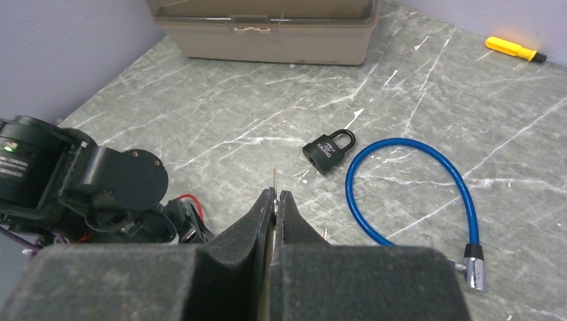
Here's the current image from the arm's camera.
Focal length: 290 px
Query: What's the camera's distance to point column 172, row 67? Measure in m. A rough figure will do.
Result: Relative to the camera, point column 172, row 67 sits at a depth of 0.66 metres.
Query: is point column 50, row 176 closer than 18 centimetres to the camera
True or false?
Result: false
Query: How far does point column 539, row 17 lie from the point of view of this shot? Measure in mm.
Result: In camera coordinates, point column 539, row 17 has a depth of 482 millimetres.
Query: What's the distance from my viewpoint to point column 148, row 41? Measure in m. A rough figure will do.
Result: Point column 148, row 41 has a depth from the camera of 0.72 metres.
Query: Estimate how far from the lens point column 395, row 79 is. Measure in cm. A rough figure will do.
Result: The camera sees point column 395, row 79 at a depth of 55 centimetres.
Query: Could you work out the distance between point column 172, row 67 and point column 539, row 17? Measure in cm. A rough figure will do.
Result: A string stretched from point column 172, row 67 to point column 539, row 17 would measure 71 centimetres.
